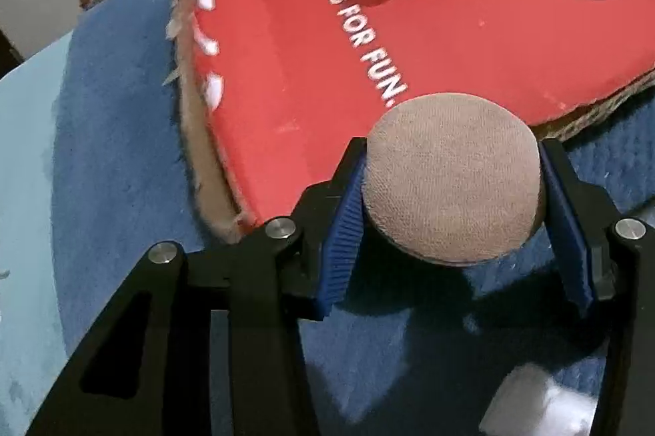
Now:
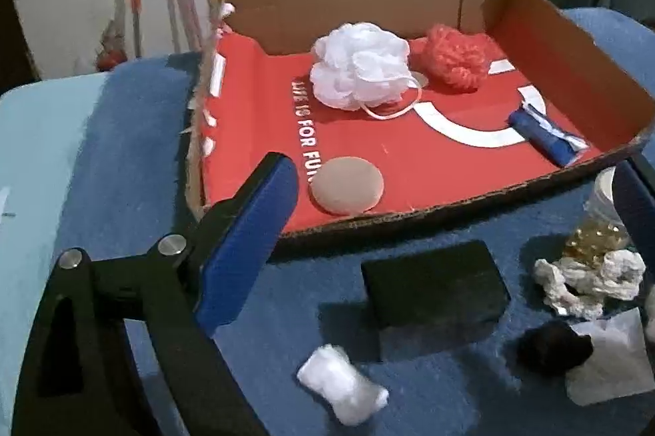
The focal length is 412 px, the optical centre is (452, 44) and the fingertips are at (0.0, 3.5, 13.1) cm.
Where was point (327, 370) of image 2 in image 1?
[532, 407]
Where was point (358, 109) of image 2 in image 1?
out of view
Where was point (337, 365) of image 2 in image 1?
[544, 396]
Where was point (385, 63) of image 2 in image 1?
out of view
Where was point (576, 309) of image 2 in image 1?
out of view
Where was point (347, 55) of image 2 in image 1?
out of view
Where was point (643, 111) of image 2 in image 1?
out of view
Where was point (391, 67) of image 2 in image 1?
out of view
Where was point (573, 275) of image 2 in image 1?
out of view
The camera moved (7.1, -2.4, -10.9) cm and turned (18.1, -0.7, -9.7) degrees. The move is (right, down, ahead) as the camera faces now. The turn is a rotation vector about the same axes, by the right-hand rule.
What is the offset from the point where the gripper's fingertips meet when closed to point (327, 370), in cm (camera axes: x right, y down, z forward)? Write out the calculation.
Match in image 1: (532, 407)
Lens distortion: too large to triangulate
Estimated depth ≈ 15.8 cm
Right of the camera ≈ -6.6 cm
Down from the camera ≈ 17.1 cm
From the fingertips = (right, down, depth) - fingertips = (-6.6, 17.1, 15.8) - (0.0, 3.5, 13.1) = (-6.6, 13.6, 2.7) cm
If I closed now, would that point be between the fingertips? no
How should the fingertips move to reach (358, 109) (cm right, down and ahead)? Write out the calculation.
Match in image 1: out of view, so can't triangulate
Estimated depth ≈ 37.4 cm
Right of the camera ≈ -8.8 cm
Down from the camera ≈ 6.1 cm
From the fingertips = (right, down, depth) - fingertips = (-8.8, 6.1, 37.4) - (0.0, 3.5, 13.1) = (-8.8, 2.6, 24.3) cm
If I closed now, would that point be between the fingertips? no
